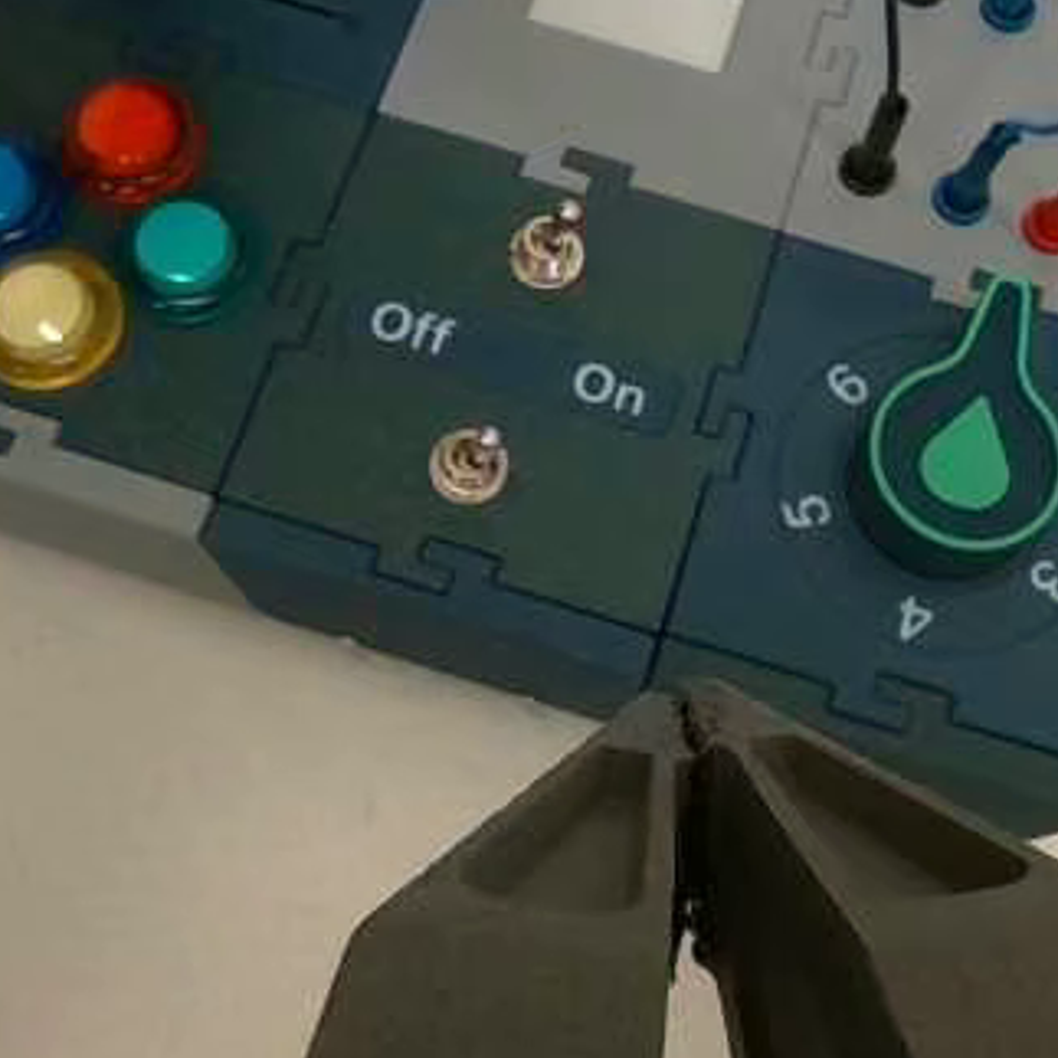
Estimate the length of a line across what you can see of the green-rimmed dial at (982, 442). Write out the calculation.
Actual size ≈ 4.1 cm
Endpoints: (911, 374), (1055, 513)
Apparent size = √((1055 − 911)² + (513 − 374)²) = 200 px
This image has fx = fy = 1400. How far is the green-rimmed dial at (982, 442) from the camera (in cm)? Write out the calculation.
Distance = focal length × actual size ÷ apparent size = 1400 × 4.1 ÷ 200 = 28.7 cm
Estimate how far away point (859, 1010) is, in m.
0.080
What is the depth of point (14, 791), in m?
0.361
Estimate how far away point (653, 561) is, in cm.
29.7
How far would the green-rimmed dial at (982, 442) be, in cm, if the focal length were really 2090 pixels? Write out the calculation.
Distance = focal length × actual size ÷ apparent size = 2090 × 4.1 ÷ 200 = 42.8 cm
